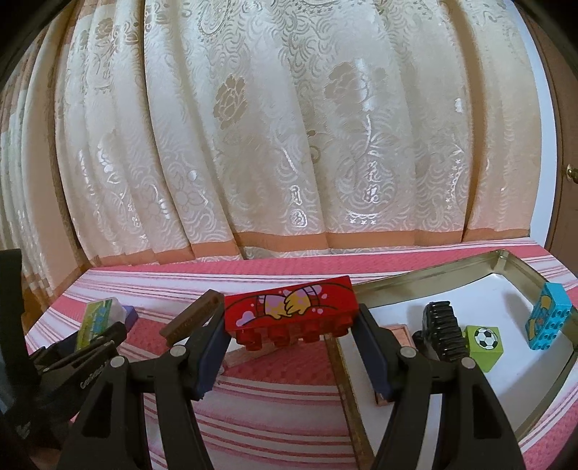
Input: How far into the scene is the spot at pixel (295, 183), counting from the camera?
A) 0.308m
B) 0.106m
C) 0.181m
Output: A
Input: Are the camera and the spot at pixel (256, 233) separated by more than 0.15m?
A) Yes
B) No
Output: A
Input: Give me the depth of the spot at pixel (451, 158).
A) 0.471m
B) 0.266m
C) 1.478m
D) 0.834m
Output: B
